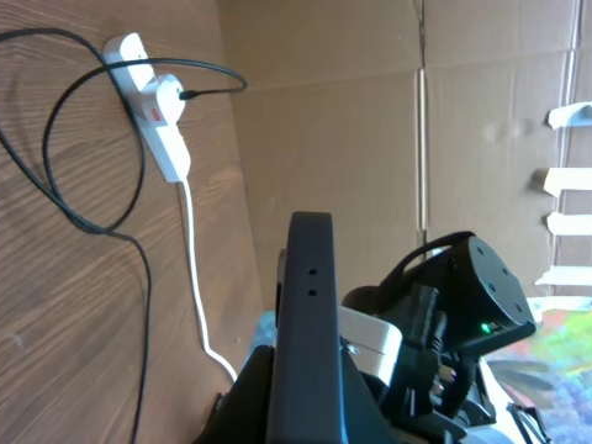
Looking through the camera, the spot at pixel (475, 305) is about 22.7 centimetres away.
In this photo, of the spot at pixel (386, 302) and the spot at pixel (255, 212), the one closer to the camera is the spot at pixel (386, 302).
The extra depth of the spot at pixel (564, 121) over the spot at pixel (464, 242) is 66.1 centimetres.
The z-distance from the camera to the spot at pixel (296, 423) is 6.4 centimetres.
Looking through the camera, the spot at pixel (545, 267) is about 102.7 centimetres away.
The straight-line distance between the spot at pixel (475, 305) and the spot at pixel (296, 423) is 19.1 centimetres.
